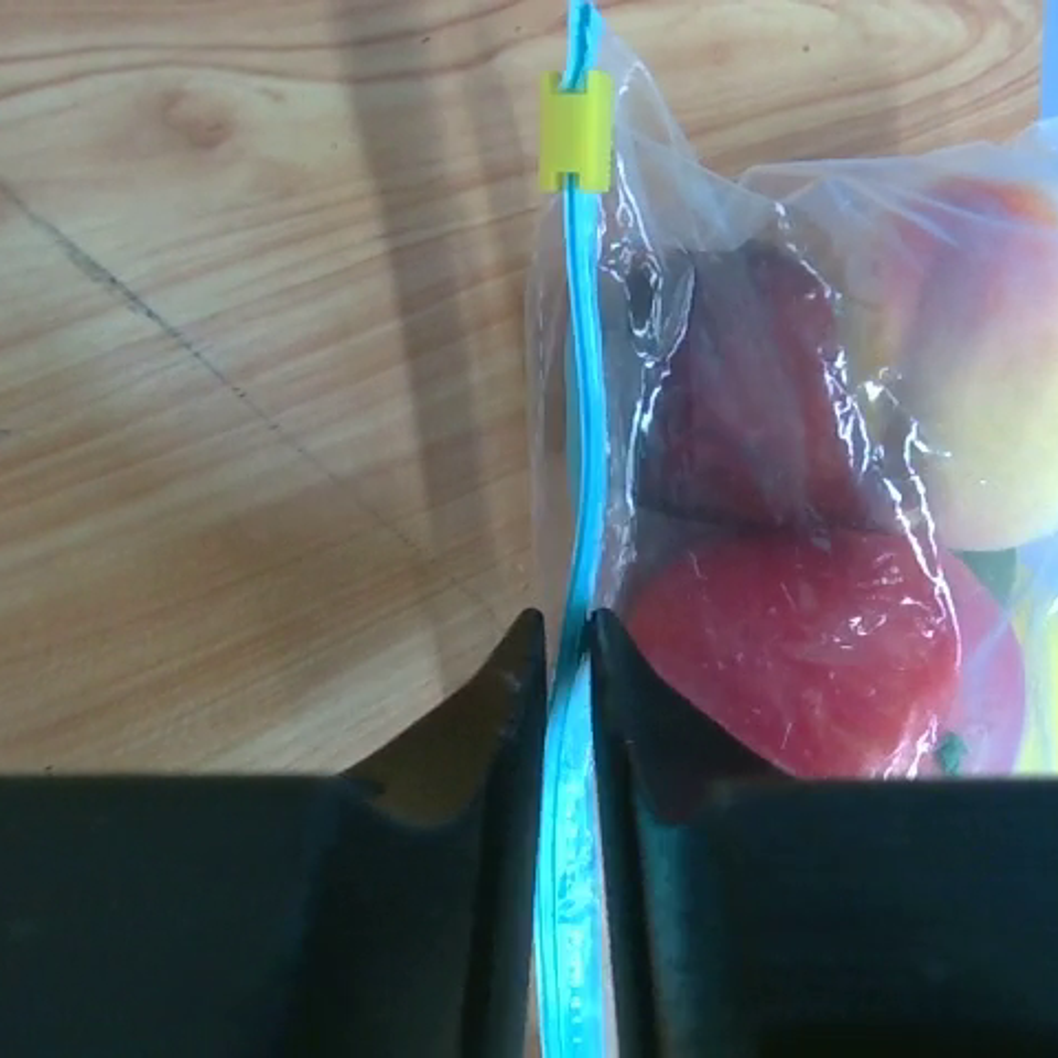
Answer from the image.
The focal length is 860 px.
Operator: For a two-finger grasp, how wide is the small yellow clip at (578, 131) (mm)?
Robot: approx. 11 millimetres
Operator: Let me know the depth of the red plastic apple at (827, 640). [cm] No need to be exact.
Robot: approx. 15 centimetres
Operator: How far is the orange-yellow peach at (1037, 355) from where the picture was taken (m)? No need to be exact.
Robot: approx. 0.16 metres
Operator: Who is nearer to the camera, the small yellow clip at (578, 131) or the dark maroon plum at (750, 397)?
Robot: the small yellow clip
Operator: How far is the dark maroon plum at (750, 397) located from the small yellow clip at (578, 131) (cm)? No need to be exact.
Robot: approx. 6 centimetres
